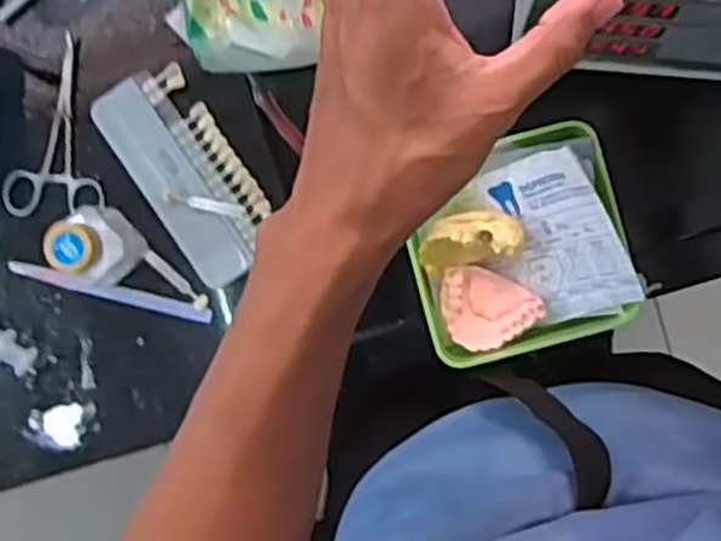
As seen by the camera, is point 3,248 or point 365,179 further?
point 3,248

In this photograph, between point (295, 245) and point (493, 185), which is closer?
point (295, 245)

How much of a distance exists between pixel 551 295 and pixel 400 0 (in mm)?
316

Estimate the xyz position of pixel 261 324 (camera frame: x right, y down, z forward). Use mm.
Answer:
(-37, 20, 316)

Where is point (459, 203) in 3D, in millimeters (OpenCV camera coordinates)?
(67, -45, 566)

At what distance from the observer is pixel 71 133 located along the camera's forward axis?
58.6cm

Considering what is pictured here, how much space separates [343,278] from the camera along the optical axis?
30.1 centimetres

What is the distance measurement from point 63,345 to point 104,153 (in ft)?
0.442

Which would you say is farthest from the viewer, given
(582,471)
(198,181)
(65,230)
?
(198,181)

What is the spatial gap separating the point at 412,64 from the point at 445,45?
0.014 metres

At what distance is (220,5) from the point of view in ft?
1.749

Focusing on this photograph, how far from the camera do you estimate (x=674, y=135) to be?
2.631 feet

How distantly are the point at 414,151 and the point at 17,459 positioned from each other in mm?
442

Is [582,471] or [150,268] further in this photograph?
[150,268]

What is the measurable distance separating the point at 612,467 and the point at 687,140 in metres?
0.489

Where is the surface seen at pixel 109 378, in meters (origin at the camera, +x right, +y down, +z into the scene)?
(-0.173, 0.075, 0.595)

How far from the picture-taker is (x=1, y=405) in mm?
594

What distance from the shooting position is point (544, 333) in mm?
543

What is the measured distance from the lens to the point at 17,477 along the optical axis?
0.605m

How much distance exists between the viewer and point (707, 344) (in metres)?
1.424

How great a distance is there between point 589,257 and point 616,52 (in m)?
0.129

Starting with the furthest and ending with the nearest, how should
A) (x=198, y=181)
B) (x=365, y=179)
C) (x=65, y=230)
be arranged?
(x=198, y=181) → (x=65, y=230) → (x=365, y=179)

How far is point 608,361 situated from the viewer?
129.3 cm
